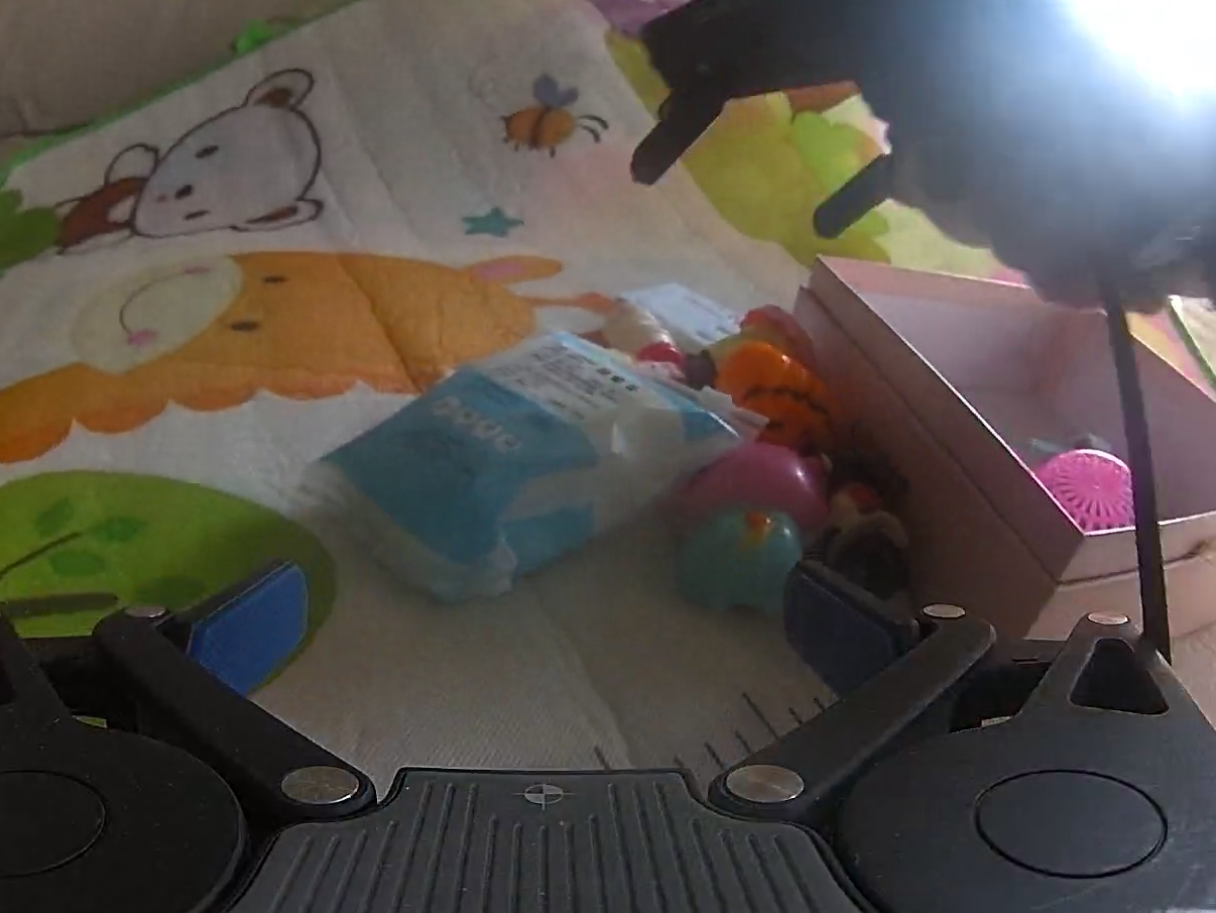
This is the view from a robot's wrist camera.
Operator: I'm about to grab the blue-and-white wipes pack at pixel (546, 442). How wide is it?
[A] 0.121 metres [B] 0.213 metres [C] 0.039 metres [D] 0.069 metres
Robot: [D] 0.069 metres
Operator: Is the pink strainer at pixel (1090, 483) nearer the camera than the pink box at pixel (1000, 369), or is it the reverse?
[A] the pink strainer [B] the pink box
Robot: [A] the pink strainer
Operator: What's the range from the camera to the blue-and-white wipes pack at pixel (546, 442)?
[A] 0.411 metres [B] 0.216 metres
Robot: [B] 0.216 metres
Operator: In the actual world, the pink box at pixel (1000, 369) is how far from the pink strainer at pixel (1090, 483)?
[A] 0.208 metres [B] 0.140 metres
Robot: [B] 0.140 metres
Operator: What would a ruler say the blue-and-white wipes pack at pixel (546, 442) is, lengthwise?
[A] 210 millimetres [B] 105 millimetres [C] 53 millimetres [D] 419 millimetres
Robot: [B] 105 millimetres
